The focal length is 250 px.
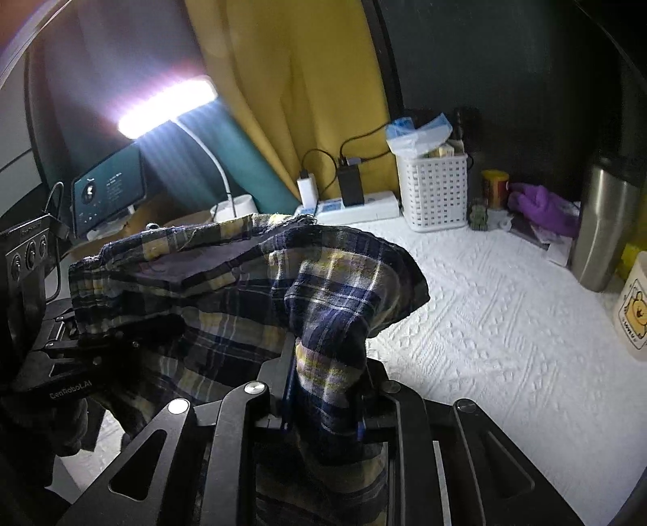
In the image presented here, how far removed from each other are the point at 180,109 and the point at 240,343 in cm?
32.3

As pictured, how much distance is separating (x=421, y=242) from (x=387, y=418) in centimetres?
31.4

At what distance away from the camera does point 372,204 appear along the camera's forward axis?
415mm

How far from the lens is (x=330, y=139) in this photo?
381mm

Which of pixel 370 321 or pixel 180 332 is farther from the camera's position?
pixel 180 332

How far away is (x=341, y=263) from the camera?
10.6 cm

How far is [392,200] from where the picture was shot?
0.410 m

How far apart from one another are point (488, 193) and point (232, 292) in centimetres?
44.8

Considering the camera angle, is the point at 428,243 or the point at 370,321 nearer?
the point at 370,321

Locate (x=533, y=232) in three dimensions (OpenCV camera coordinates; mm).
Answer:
(326, -67, 274)

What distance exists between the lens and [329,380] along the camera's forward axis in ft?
0.267

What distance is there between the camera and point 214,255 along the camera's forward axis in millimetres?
133

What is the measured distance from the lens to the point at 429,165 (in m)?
0.293

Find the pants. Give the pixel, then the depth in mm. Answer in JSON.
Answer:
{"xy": [227, 279], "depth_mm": 132}

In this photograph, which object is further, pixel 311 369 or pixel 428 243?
pixel 428 243

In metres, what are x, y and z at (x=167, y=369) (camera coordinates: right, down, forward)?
(-0.095, 0.058, 0.125)

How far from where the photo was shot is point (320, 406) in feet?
0.262

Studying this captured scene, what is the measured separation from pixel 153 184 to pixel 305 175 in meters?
0.360

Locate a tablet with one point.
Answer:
(107, 194)
